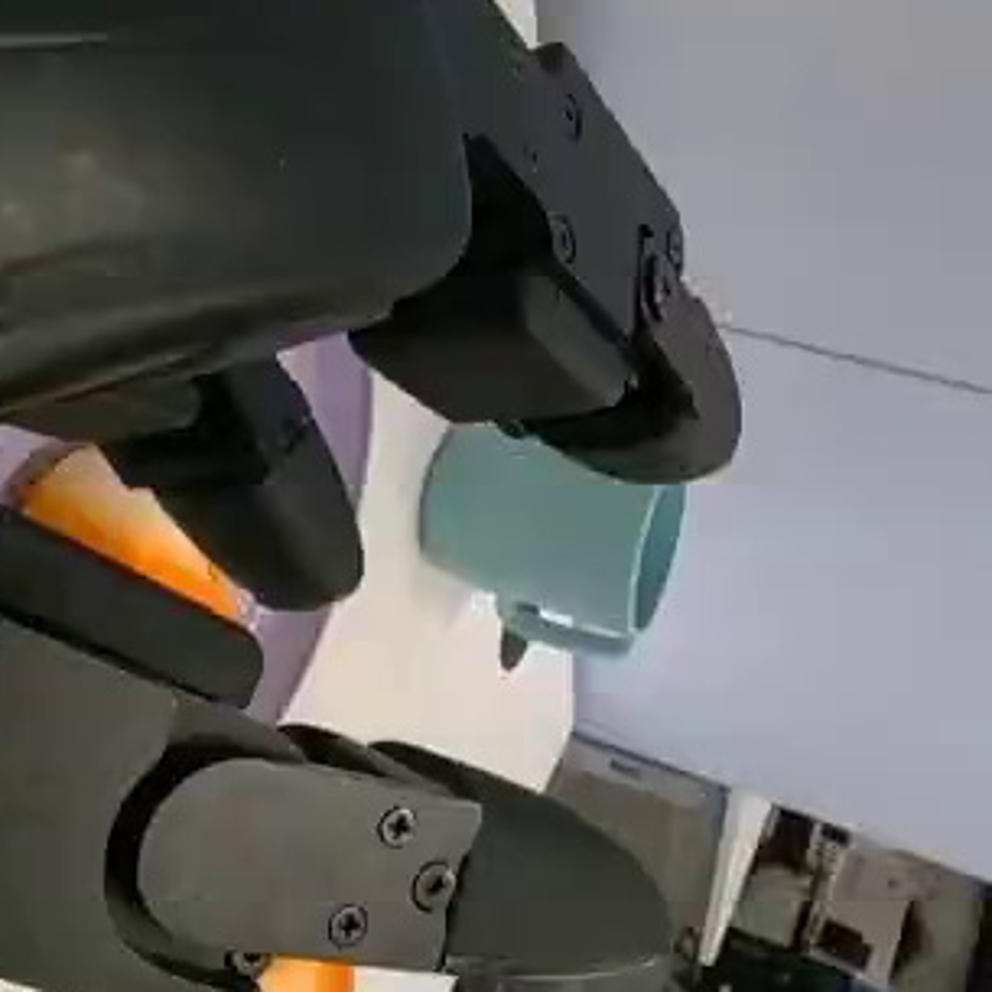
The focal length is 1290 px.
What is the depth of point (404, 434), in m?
0.520
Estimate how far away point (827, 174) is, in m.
0.543
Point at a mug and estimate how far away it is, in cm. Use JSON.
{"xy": [554, 541], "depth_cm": 52.2}
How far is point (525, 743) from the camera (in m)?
0.815
